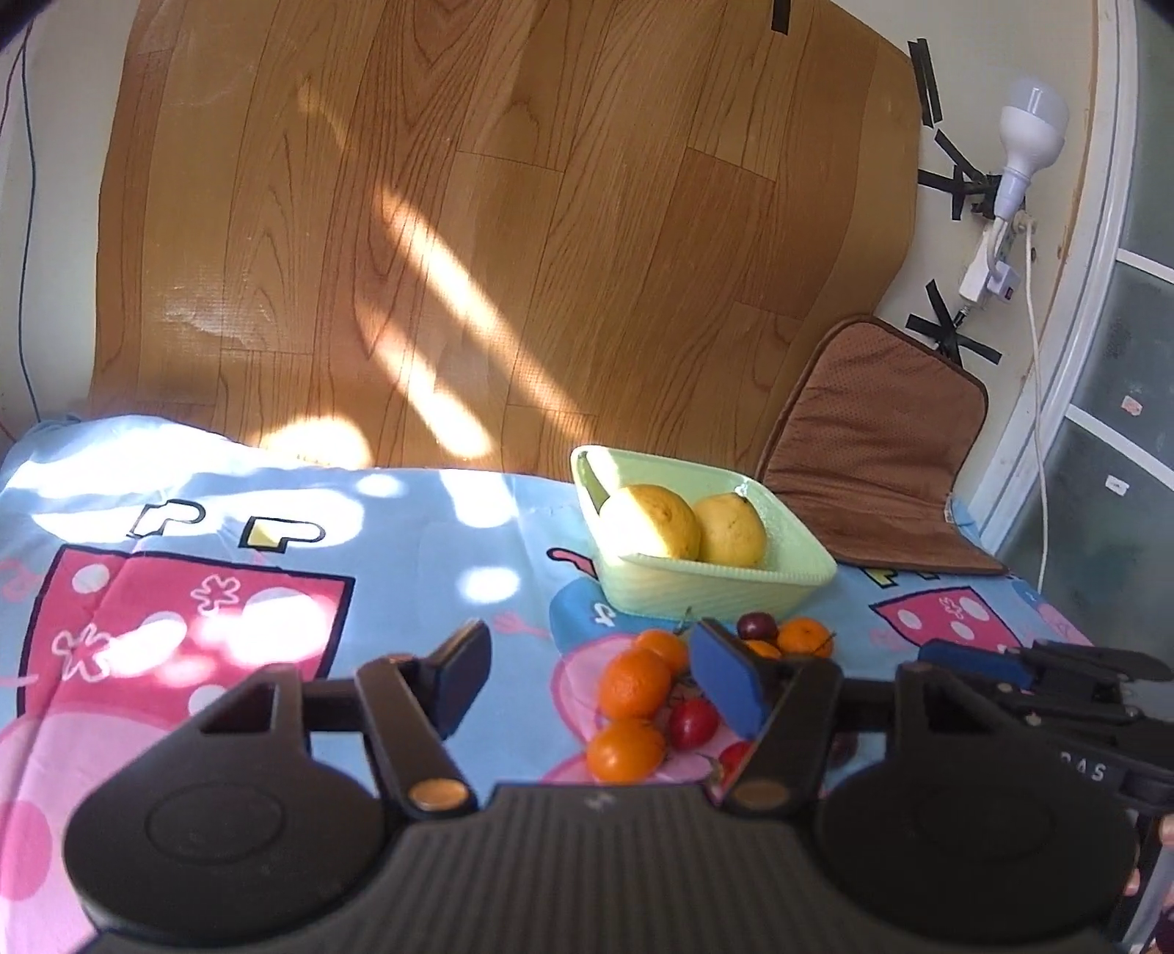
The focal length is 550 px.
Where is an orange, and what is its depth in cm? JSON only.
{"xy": [637, 680], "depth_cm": 24.6}
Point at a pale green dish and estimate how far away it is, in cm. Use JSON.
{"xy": [637, 584], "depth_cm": 32.2}
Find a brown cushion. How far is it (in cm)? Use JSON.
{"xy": [874, 435], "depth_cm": 59.8}
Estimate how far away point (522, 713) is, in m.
0.248
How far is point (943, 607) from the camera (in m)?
0.459
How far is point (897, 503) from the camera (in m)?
0.656
